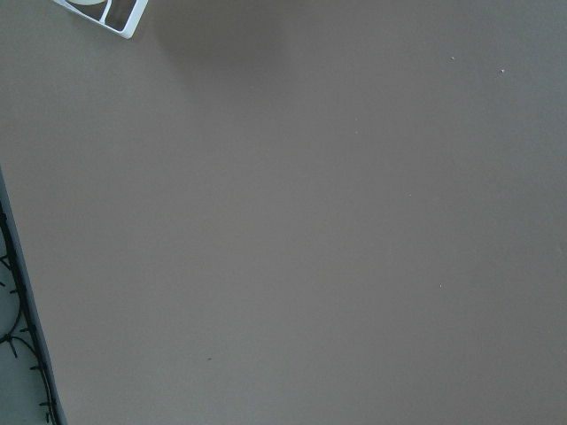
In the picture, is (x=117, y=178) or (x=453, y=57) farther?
(x=117, y=178)

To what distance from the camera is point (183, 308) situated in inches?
15.08

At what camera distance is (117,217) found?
38.9 centimetres

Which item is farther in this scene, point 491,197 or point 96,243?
point 96,243

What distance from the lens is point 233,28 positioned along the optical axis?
14.56 inches

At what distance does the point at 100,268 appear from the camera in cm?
39.3

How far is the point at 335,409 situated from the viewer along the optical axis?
0.369 meters

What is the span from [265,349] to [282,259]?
8.4 centimetres

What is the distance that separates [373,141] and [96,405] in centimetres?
36.0

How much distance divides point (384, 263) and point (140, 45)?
29.7cm

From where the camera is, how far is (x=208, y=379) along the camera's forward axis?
38.3 cm

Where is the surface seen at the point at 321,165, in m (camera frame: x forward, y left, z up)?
(0.364, -0.033, 0.044)

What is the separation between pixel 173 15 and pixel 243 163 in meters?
0.150

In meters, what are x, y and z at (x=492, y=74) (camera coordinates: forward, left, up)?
(0.344, -0.174, 0.117)

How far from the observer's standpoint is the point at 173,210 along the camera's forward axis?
0.381 m

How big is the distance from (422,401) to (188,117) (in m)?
0.328

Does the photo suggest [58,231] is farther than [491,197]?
Yes

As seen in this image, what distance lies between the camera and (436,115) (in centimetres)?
35.1

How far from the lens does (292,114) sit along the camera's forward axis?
1.200ft

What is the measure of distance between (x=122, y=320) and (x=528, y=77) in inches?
16.51

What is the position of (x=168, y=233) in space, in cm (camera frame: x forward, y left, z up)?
(38.3, 10.7, -1.7)
